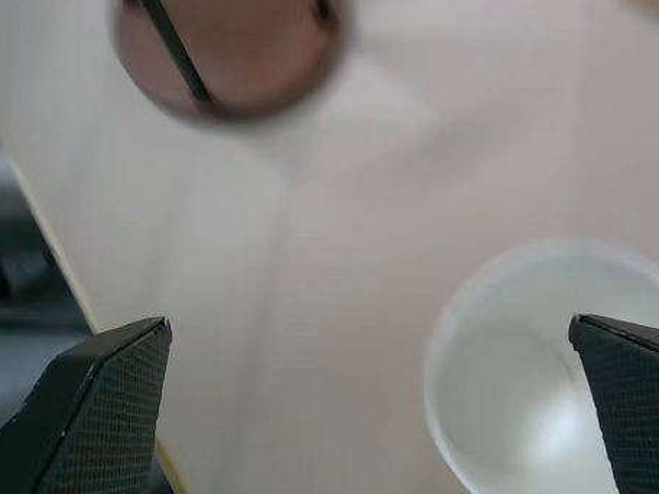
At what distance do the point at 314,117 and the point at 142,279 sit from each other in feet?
0.341

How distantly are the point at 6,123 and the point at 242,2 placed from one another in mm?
125

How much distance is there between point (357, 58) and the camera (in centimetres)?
26.5

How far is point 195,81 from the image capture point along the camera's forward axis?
9.47 inches

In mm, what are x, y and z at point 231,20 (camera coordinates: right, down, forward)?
(-45, -105, 268)

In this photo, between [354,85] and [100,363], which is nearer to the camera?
[100,363]

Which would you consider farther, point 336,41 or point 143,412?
point 336,41

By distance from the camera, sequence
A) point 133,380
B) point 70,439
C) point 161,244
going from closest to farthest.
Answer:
1. point 70,439
2. point 133,380
3. point 161,244

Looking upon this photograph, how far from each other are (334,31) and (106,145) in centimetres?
11.7

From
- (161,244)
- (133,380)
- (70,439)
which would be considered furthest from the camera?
(161,244)

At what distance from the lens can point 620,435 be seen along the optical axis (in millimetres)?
88

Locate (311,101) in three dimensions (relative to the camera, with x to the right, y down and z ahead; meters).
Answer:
(-0.008, -0.065, 0.261)

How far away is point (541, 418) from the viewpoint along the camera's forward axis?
20.8cm

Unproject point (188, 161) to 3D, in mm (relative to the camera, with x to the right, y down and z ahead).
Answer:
(-63, -38, 257)

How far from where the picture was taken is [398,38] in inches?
10.52

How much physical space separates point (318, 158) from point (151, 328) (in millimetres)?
170

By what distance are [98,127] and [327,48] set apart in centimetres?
11.1

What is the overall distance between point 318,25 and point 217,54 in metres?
0.048

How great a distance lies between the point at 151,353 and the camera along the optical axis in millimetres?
91

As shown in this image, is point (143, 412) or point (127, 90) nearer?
point (143, 412)

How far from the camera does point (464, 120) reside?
0.837 feet

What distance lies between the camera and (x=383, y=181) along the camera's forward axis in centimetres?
24.9

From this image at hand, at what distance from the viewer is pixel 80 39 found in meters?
0.276
